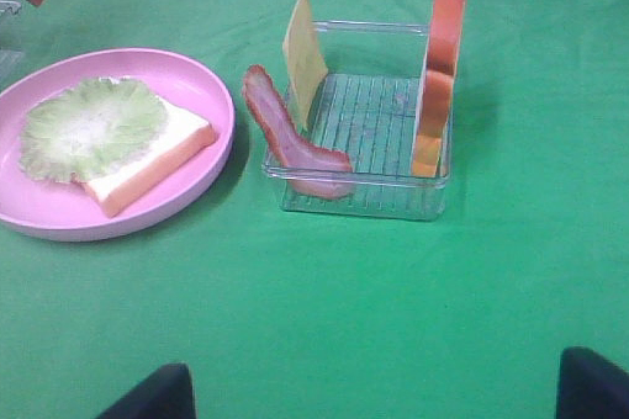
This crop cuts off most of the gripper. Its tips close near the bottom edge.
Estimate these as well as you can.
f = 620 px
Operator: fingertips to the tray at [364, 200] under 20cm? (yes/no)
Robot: no
